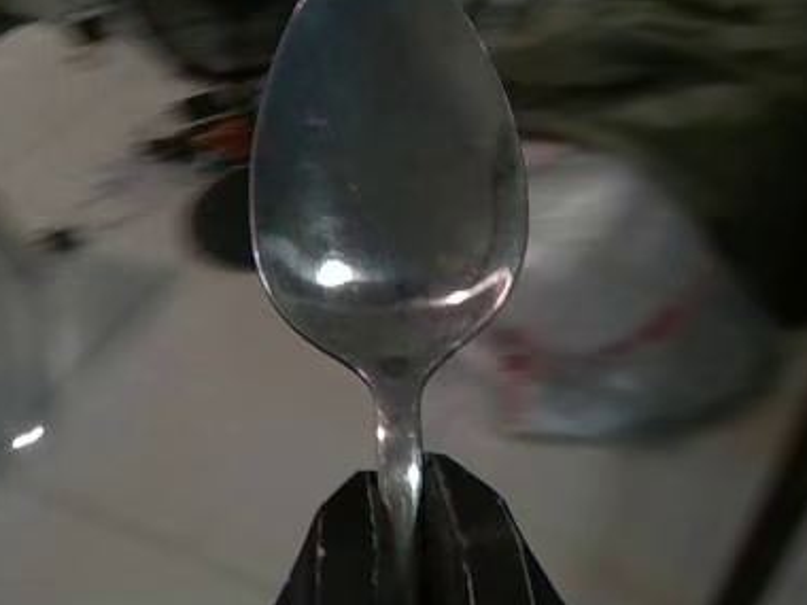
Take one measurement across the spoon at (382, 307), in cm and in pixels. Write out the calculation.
Actual span: about 3.2 cm
Endpoints: (277, 307), (500, 307)
Span in pixels = 500 - 277 = 223 px
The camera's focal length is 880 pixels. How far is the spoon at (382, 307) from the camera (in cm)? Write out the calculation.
Depth = focal length * actual span / span in pixels = 880 * 3.2 / 223 = 12.6 cm
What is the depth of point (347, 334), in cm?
12.4
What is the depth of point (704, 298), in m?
1.08
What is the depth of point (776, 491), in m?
0.77
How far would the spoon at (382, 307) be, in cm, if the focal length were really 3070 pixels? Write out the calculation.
Depth = focal length * actual span / span in pixels = 3070 * 3.2 / 223 = 44.1 cm
